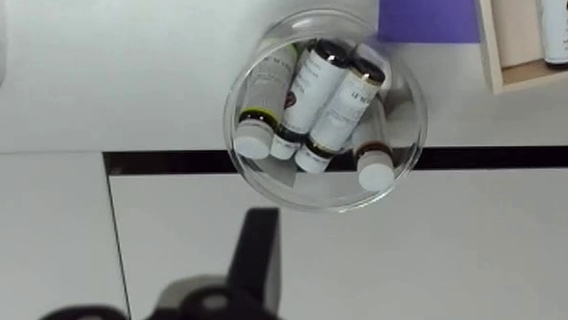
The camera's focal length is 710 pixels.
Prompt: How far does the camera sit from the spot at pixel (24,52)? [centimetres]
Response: 47.1

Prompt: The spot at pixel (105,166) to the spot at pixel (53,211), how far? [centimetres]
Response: 5.5

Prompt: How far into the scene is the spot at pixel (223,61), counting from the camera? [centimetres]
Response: 47.1

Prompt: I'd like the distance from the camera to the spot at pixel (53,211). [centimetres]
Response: 53.0

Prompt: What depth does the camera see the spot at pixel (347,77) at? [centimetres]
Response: 42.5

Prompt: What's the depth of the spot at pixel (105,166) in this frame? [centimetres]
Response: 51.4

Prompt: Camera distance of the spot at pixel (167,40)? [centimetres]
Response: 46.5

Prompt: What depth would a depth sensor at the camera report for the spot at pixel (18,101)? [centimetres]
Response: 48.8

